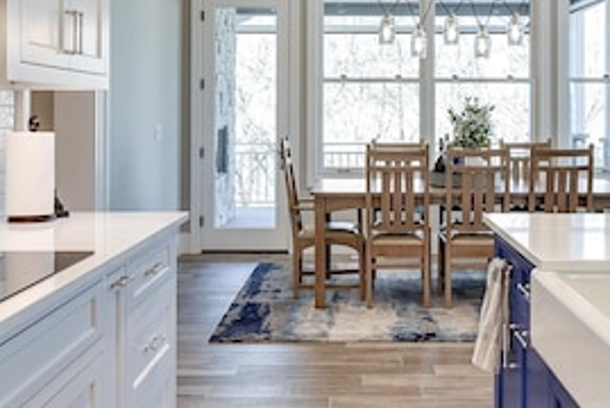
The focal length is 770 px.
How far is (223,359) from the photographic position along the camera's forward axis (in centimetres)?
401

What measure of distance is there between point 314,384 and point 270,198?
10.8 feet

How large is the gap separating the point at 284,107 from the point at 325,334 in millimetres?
2754

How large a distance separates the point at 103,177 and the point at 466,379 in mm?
2204

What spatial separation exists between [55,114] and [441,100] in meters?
3.55

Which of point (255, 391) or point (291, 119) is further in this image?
point (291, 119)

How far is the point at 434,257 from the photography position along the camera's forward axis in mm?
5522

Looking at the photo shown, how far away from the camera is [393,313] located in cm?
479

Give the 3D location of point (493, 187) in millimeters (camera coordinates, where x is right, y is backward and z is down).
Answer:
(1177, -4725, -111)

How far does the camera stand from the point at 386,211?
4858mm

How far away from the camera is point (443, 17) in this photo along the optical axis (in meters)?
6.63

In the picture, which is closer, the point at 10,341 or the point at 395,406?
the point at 10,341

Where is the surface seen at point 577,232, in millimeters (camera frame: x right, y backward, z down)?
(834, -2315, 84)

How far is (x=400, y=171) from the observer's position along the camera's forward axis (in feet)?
15.7

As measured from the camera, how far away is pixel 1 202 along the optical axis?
280 cm

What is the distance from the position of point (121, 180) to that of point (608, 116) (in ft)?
13.8

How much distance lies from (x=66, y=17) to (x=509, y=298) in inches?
64.6

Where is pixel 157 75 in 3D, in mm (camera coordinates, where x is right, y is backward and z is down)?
(-1088, -5786, -969)

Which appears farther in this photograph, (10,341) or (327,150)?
(327,150)

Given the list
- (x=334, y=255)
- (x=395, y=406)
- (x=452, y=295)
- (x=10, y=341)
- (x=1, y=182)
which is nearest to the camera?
(x=10, y=341)

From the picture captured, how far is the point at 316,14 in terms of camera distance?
6.47 m

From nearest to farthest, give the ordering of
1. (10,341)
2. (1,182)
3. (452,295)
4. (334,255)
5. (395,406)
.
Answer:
(10,341) → (1,182) → (395,406) → (452,295) → (334,255)

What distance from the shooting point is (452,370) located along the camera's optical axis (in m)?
3.77
